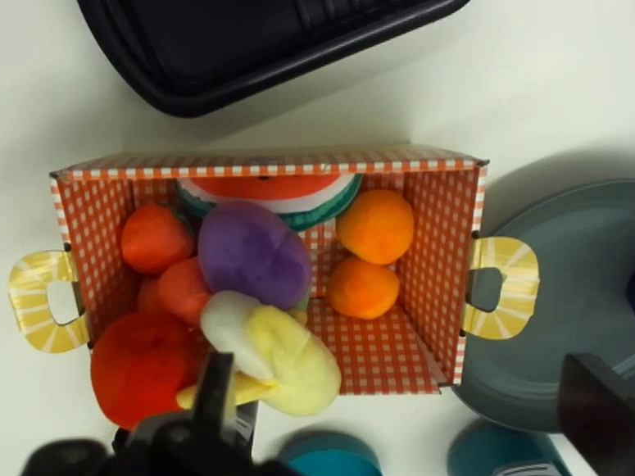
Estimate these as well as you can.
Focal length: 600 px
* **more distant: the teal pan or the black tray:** The teal pan.
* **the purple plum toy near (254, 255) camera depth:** 37.2 cm.
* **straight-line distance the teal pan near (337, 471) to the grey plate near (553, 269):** 29.0 cm.
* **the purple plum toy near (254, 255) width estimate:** 7.5 cm.
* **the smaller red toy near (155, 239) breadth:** 5.0 cm.
